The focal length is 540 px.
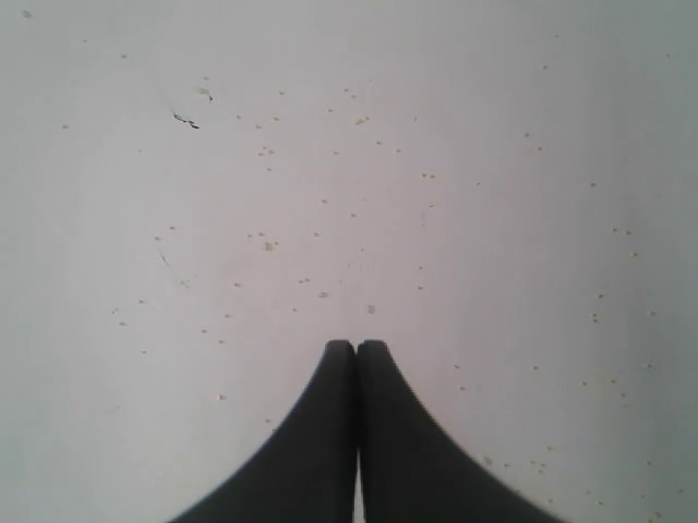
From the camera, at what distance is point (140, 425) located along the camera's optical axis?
26.5cm

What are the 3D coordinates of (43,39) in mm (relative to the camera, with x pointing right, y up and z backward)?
(-149, 97, -266)

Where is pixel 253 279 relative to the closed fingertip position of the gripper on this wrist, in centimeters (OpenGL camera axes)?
(-4.8, 1.1, -14.9)

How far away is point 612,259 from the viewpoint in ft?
0.900

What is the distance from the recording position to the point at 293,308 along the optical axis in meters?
0.269

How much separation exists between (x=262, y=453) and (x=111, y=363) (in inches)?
8.63

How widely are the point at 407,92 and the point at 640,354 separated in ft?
0.583

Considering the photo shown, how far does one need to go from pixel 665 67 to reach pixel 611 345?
0.475 ft

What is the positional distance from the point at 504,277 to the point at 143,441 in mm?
196

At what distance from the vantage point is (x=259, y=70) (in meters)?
0.269

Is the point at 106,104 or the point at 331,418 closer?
the point at 331,418

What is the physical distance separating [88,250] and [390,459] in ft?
0.772

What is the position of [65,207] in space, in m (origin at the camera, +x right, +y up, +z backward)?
(-0.138, 0.015, -0.265)

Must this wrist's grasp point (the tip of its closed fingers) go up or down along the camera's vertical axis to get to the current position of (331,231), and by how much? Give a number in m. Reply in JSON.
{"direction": "up", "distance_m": 0.035}

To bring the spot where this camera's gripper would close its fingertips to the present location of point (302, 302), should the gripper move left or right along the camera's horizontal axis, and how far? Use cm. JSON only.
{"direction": "left", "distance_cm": 2.4}

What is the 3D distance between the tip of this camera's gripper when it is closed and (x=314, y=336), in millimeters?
152

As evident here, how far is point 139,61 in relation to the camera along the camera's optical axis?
267 mm

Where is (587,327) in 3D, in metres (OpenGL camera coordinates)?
(0.121, -0.046, -0.274)

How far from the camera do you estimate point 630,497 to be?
273 mm

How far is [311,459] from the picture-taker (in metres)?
0.073

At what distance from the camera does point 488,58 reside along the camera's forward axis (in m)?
0.273

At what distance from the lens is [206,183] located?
0.268m

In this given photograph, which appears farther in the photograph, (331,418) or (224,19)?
(224,19)

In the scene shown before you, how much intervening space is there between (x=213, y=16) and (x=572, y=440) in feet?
0.911
